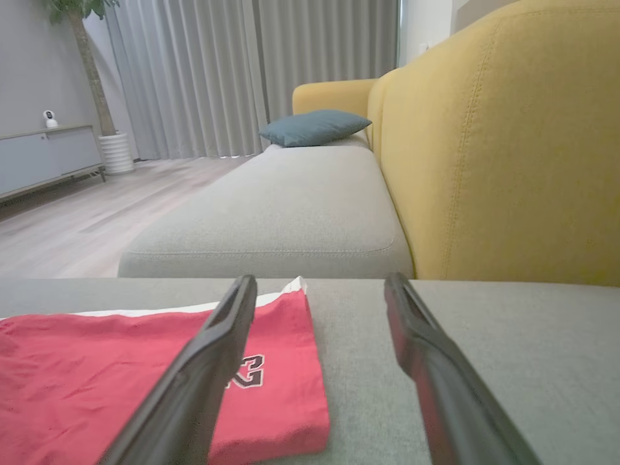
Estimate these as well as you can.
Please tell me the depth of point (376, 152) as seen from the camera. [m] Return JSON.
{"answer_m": 1.52}

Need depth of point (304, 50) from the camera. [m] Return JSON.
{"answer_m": 3.35}

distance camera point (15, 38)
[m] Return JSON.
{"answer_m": 2.48}

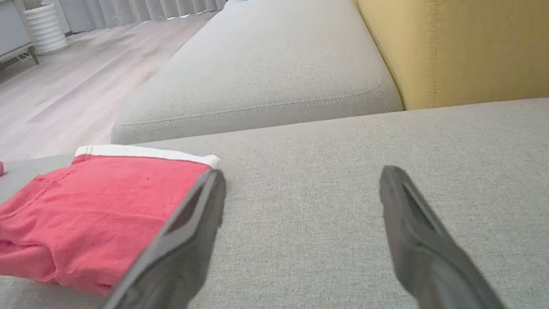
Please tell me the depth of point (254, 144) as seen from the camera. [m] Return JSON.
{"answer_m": 0.47}

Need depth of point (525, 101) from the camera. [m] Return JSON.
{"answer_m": 0.48}

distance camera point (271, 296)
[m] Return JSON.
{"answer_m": 0.27}

